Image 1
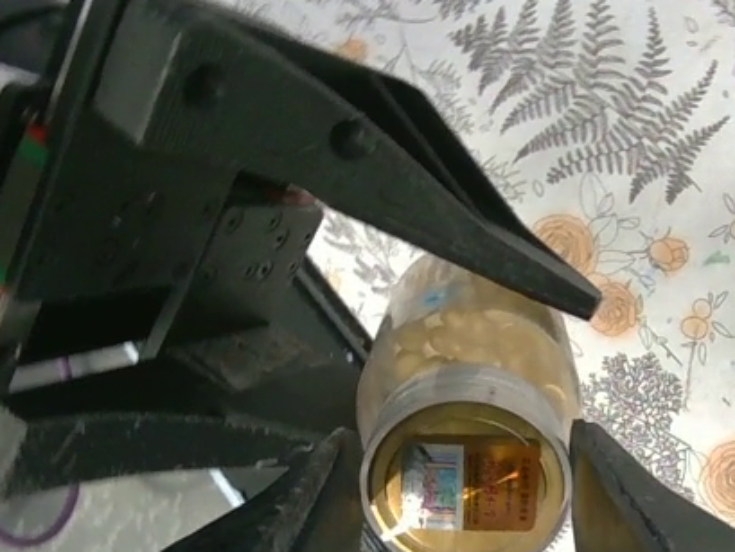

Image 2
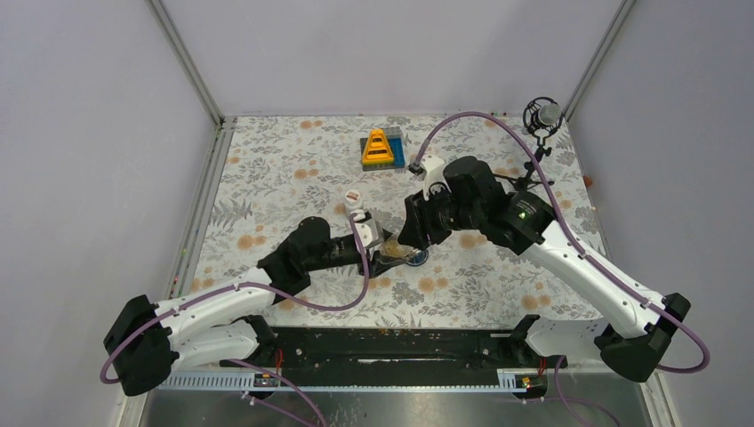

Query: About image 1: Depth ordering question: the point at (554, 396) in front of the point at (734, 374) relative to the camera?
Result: yes
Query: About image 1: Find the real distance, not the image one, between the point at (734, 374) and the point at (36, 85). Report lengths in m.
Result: approx. 0.325 m
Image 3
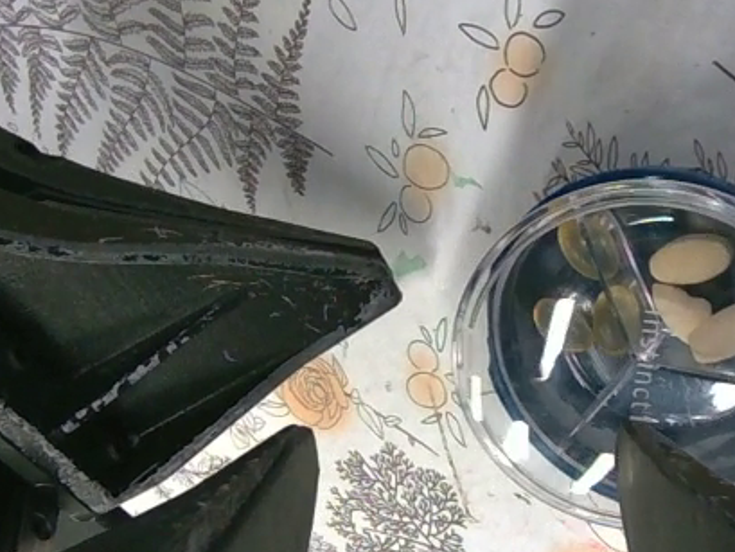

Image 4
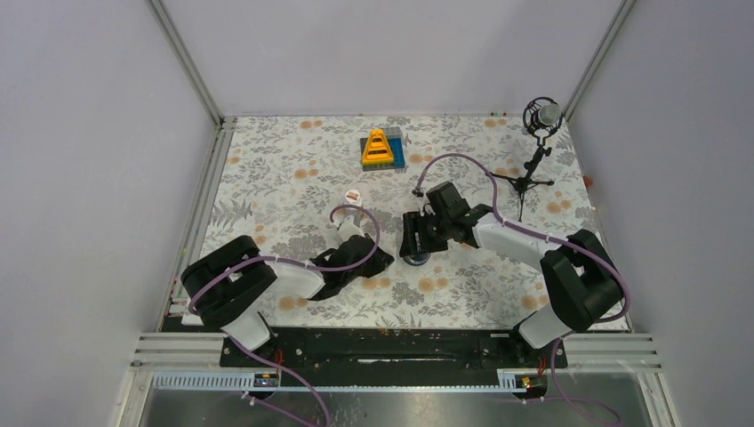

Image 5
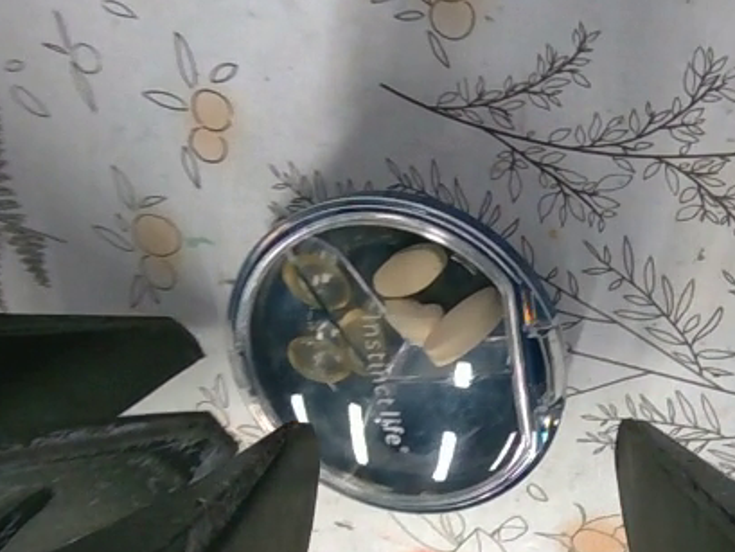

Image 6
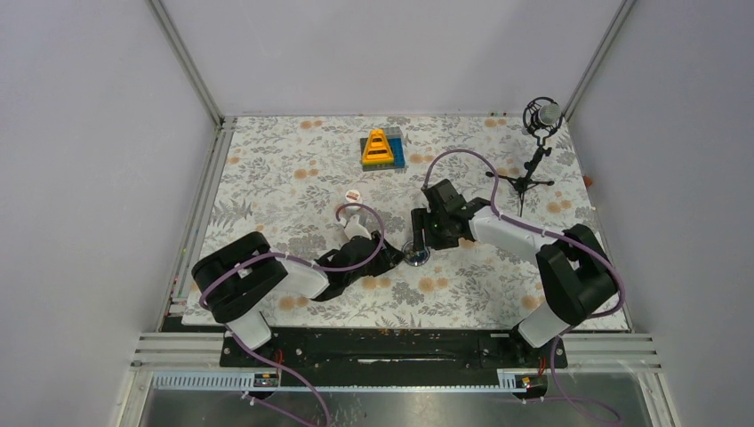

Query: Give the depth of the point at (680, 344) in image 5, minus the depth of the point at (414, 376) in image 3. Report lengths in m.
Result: -0.056 m
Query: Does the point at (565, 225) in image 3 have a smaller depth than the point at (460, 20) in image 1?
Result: yes
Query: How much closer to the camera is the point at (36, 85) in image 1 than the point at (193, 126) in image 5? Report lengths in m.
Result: 0.040 m
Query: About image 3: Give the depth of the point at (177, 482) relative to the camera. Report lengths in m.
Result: approx. 0.293 m
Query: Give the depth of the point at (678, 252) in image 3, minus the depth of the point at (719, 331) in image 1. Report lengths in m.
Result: -0.214 m
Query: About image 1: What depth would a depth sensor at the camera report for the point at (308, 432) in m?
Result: approx. 0.188 m
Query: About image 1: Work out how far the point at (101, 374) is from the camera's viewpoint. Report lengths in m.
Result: approx. 0.175 m
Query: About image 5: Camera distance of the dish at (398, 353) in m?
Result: approx. 0.167 m
